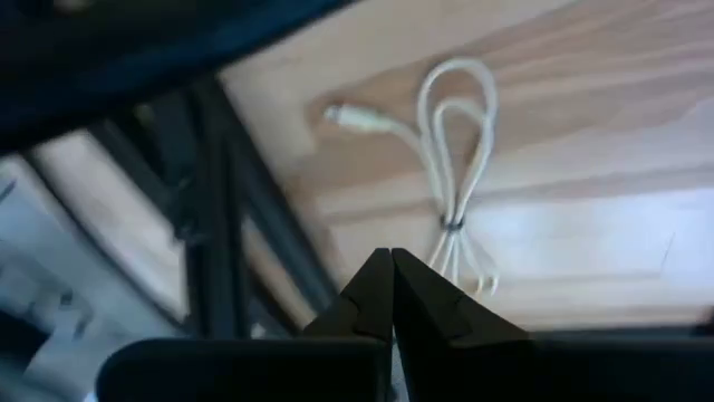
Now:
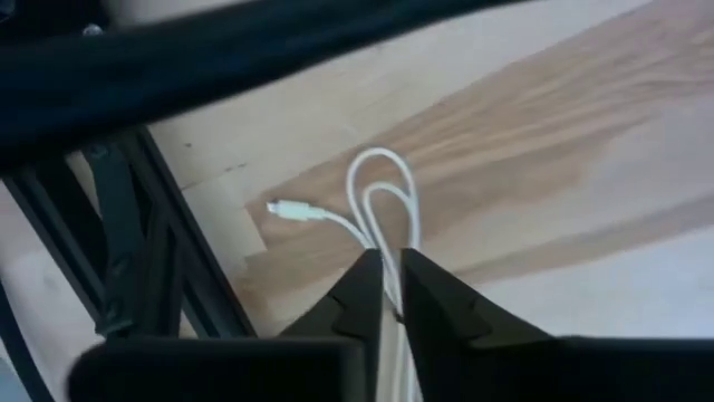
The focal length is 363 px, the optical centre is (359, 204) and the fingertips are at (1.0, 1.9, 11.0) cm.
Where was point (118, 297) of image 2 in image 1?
[191, 212]
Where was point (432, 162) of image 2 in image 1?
[521, 81]
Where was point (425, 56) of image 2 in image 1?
out of view
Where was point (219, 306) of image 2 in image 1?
[270, 200]
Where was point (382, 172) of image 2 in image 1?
[462, 86]
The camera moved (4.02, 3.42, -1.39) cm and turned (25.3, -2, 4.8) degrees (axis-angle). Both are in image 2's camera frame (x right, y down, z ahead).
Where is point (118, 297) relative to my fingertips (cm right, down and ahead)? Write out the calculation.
In image 1: (191, 212)
Lens distortion: small
Corrected for the turn = (191, 212) rotated by (-25.3, 2, -4.8) degrees = (195, 400)
Shift in y = 400 - 297 = 103 px
Pixels from centre = 400 - 204 = 196 px
Depth = (focal length * move down - pixels from centre * move ahead) / shift = (363 * 3.42 - 196 * (-1.39)) / 103 = (1241.46 - (-272.44)) / 103 = 1513.9 / 103 = 14.7 cm
Right of the camera = (x - centre x) * depth / focal length = (118 - 359) * 14.7 / 363 = -9.8 cm
Down from the camera = (y - centre y) * depth / focal length = (297 - 204) * 14.7 / 363 = 3.8 cm
From the fingertips = (right, down, depth) - fingertips = (-9.8, 3.8, 14.7) - (1.0, 1.9, 11.0) = (-10.8, 1.9, 3.7) cm
Between the fingers? no
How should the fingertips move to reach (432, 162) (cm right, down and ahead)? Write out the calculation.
In image 1: (521, 81)
Lens distortion: small
Corrected for the turn = (521, 81) rotated by (-25.3, 2, -4.8) degrees = (523, 232)
Shift in x = 523 - 432 = 91 px
Pixels from centre = 523 - 359 = 164 px
Depth = (focal length * move right - pixels from centre * move ahead) / shift = (363 * 4.02 - 164 * (-1.39)) / 91 = (1459.26 - (-227.96)) / 91 = 1687.22 / 91 = 18.5 cm
Right of the camera = (x - centre x) * depth / focal length = (432 - 359) * 18.5 / 363 = 3.7 cm
Down from the camera = (y - centre y) * depth / focal length = (162 - 204) * 18.5 / 363 = -2.1 cm
From the fingertips = (right, down, depth) - fingertips = (3.7, -2.1, 18.5) - (1.0, 1.9, 11.0) = (2.7, -4.0, 7.5) cm
Between the fingers? no
